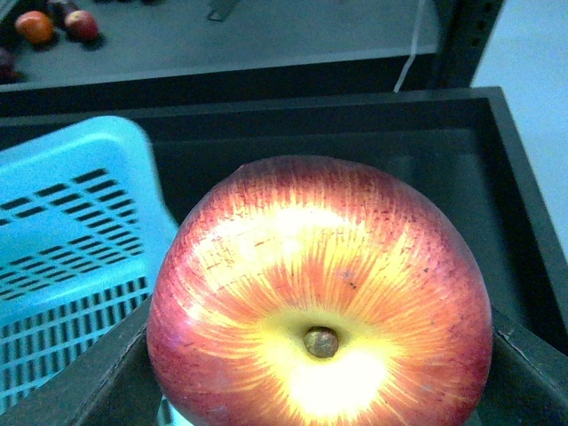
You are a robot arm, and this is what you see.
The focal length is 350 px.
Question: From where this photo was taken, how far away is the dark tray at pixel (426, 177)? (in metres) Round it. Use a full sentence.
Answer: The z-distance from the camera to the dark tray at pixel (426, 177) is 0.59 m.

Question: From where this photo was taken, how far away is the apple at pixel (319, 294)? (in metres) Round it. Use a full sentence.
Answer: The z-distance from the camera to the apple at pixel (319, 294) is 0.06 m.

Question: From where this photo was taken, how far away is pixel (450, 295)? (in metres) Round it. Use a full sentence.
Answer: The z-distance from the camera to pixel (450, 295) is 0.06 m.

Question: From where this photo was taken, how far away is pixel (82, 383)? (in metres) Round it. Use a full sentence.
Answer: The z-distance from the camera to pixel (82, 383) is 0.06 m.

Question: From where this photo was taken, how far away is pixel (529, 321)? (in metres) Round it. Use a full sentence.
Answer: The z-distance from the camera to pixel (529, 321) is 0.45 m.

